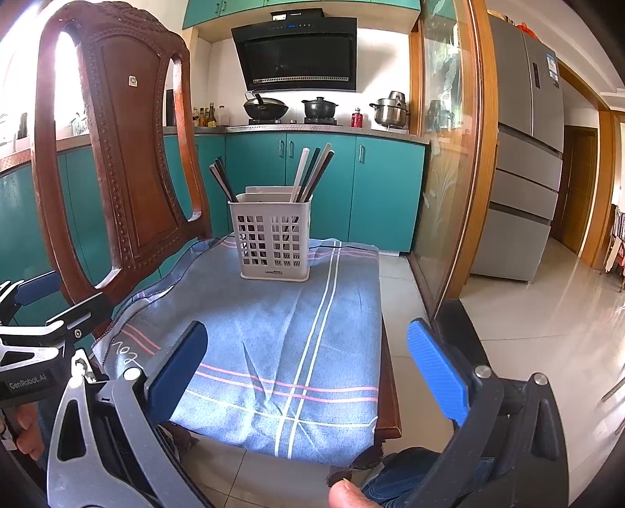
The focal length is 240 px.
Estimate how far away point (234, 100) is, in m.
1.70
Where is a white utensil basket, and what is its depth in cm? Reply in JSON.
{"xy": [272, 228], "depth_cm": 41.2}
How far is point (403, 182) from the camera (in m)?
1.32
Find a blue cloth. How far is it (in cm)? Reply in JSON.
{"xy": [285, 380], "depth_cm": 25.1}
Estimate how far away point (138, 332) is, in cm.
27.7
